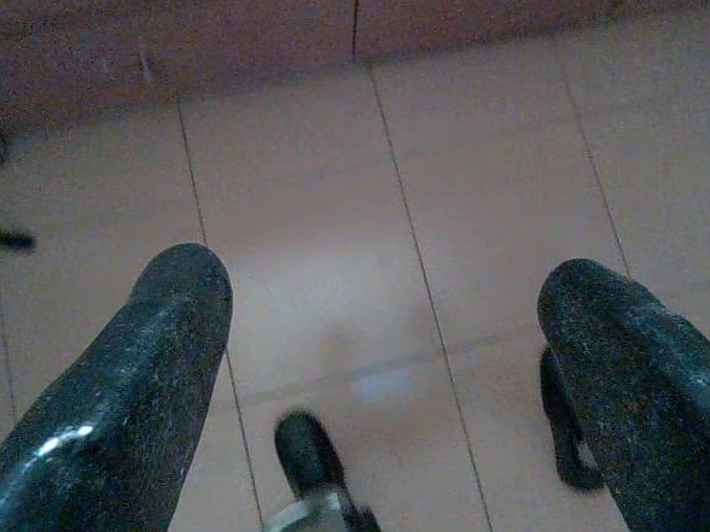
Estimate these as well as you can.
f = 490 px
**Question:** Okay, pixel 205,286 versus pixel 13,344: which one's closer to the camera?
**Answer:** pixel 205,286

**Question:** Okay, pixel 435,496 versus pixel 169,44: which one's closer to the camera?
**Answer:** pixel 169,44

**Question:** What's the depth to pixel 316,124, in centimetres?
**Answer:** about 72.2 cm

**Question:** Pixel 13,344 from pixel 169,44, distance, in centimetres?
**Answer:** about 46.6 cm

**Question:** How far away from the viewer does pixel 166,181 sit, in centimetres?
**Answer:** about 69.7 cm

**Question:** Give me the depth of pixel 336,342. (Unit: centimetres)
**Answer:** about 69.2 cm

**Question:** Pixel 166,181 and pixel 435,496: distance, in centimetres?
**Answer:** about 57.6 cm

